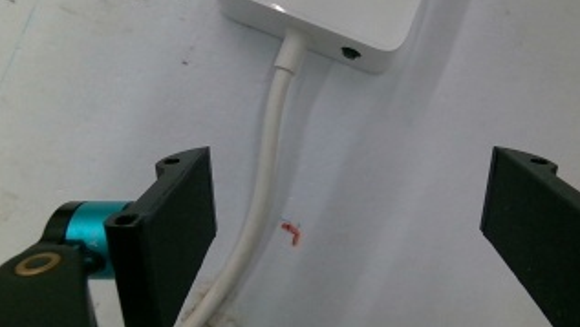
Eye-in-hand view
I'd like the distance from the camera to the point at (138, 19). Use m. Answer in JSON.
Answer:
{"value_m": 0.192}
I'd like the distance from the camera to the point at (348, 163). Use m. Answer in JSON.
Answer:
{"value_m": 0.183}
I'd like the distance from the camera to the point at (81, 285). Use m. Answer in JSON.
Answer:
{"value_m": 0.063}
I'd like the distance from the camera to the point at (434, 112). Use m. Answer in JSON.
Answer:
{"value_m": 0.183}
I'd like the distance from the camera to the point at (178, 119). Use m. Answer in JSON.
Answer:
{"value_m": 0.188}
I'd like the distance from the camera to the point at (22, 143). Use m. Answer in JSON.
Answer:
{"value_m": 0.191}
